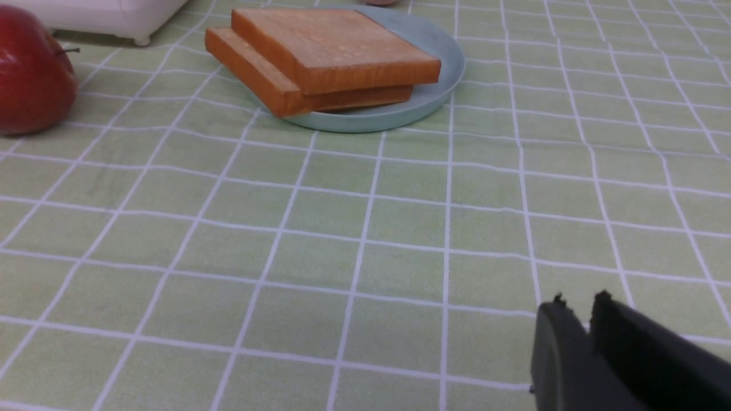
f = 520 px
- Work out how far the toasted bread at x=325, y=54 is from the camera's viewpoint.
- About 13.9 in
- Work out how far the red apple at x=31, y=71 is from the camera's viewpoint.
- About 12.5 in
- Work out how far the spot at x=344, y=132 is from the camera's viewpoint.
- About 14.7 in
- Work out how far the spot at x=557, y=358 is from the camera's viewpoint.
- About 3.4 in
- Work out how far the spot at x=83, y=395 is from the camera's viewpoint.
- About 8.8 in
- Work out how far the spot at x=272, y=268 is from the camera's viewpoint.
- About 11.0 in
